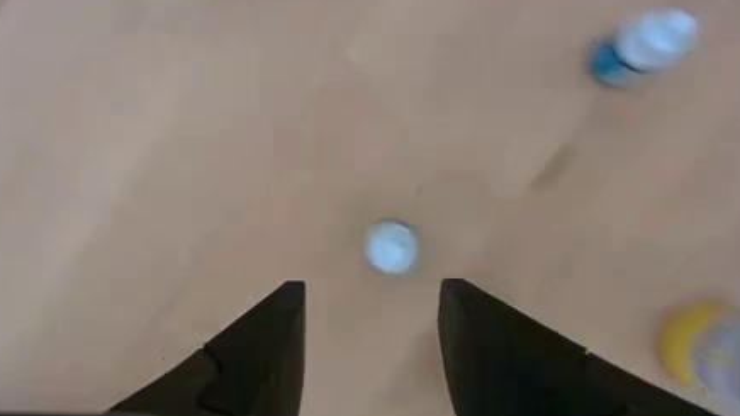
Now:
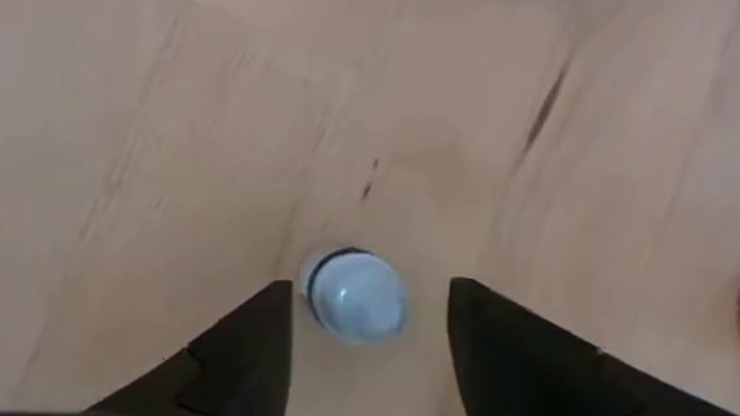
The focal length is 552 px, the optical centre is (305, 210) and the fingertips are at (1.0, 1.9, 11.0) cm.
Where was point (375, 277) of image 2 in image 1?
[404, 239]
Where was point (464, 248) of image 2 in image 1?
[474, 237]
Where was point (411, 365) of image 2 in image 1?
[417, 298]
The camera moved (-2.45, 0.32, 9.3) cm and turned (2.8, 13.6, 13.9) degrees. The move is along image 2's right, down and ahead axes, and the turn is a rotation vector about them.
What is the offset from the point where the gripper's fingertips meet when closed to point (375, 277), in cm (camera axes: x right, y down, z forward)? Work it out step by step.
Match in image 1: (404, 239)
Lens distortion: small
With the camera's turn undone = (404, 239) rotated by (-2.8, -13.6, -13.9) degrees = (280, 257)
Disparity in x = 280 − 375 = -95 px
Pixels from centre = 280 − 305 = -25 px
Depth = (focal length × move right − pixels from centre × move ahead) / disparity = (552 × (-2.45) − (-25) × 9.3) / (-95) = (-1352.4 − (-232.5)) / (-95) = -1119.9 / (-95) = 11.8 cm
Right of the camera = (x − centre x) × depth / focal length = (375 − 305) × 11.8 / 552 = 1.5 cm
Down from the camera = (y − centre y) × depth / focal length = (277 − 210) × 11.8 / 552 = 1.4 cm
From the fingertips = (right, down, depth) − fingertips = (1.5, 1.4, 11.8) − (1.0, 1.9, 11.0) = (0.5, -0.5, 0.8) cm
Is that point where the fingertips would close? maybe
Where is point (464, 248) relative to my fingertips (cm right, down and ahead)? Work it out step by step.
Match in image 1: (474, 237)
Lens distortion: small
With the camera's turn undone = (474, 237) rotated by (-2.8, -13.6, -13.9) degrees = (344, 238)
Disparity in x = 344 − 464 = -120 px
Pixels from centre = 344 − 305 = 39 px
Depth = (focal length × move right − pixels from centre × move ahead) / disparity = (552 × (-2.45) − 39 × 9.3) / (-120) = (-1352.4 − 362.7) / (-120) = -1715.1 / (-120) = 14.3 cm
Right of the camera = (x − centre x) × depth / focal length = (464 − 305) × 14.3 / 552 = 4.1 cm
Down from the camera = (y − centre y) × depth / focal length = (248 − 210) × 14.3 / 552 = 1.0 cm
From the fingertips = (right, down, depth) − fingertips = (4.1, 1.0, 14.3) − (1.0, 1.9, 11.0) = (3.1, -0.9, 3.3) cm
Is that point where the fingertips would close? no
